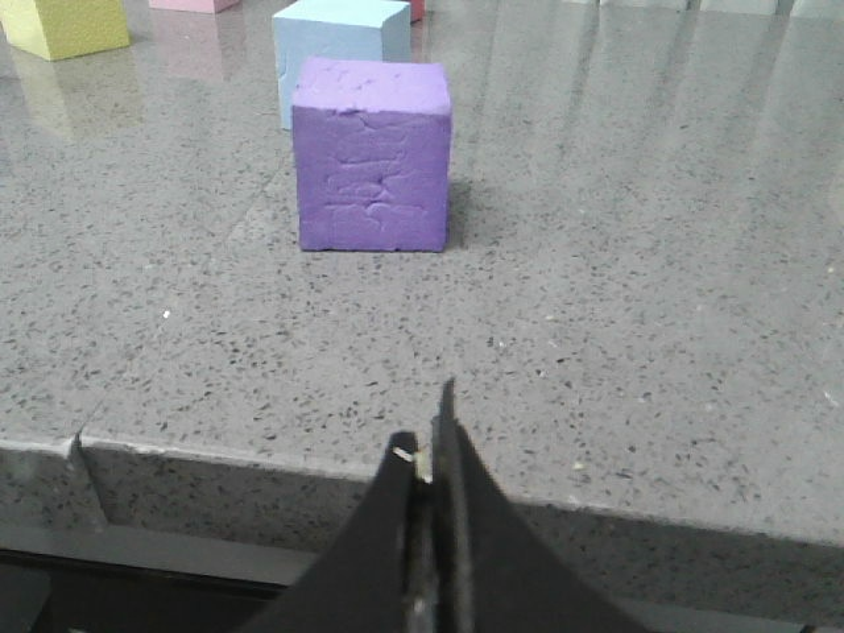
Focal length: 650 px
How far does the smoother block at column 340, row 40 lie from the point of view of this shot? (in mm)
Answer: 333 millimeters.
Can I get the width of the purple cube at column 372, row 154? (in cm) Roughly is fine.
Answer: 6 centimeters.
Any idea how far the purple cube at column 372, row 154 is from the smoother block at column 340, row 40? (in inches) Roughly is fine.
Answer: 5 inches.
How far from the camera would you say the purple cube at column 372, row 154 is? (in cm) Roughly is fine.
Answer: 24 centimeters.
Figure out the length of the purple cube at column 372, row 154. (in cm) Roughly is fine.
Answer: 8 centimeters.
